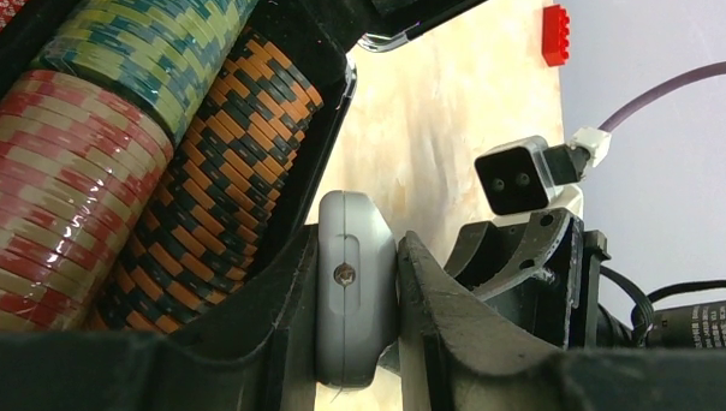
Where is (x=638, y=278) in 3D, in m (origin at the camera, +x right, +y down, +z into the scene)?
(0.363, 0.095, 0.690)

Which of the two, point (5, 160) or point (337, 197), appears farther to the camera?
point (337, 197)

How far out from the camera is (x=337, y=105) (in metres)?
0.204

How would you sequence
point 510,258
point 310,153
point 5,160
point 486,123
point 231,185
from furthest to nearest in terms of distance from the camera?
point 486,123
point 510,258
point 310,153
point 231,185
point 5,160

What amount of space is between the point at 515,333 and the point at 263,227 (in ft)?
0.338

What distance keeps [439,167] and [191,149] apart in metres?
0.232

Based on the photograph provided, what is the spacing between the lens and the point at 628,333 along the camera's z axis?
30.8 cm

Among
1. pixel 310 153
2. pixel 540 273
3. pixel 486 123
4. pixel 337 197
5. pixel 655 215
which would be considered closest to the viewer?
pixel 337 197

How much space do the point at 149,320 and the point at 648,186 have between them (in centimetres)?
68.2

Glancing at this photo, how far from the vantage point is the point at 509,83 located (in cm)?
49.0

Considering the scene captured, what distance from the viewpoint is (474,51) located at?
41.9 cm

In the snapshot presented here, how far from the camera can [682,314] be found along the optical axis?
28.7 cm

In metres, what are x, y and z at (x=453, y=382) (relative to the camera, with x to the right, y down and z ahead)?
(0.011, 0.021, 0.063)

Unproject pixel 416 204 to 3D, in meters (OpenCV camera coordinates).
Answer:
(0.034, -0.001, 0.331)

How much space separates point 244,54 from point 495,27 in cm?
35.6

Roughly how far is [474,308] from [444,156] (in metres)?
0.280

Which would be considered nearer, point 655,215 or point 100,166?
point 100,166

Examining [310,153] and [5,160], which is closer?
[5,160]

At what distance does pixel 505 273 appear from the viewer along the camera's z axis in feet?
0.830

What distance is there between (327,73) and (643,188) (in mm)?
599

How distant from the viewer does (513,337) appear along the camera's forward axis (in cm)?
8.1

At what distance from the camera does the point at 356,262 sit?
124mm

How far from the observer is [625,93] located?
664 mm
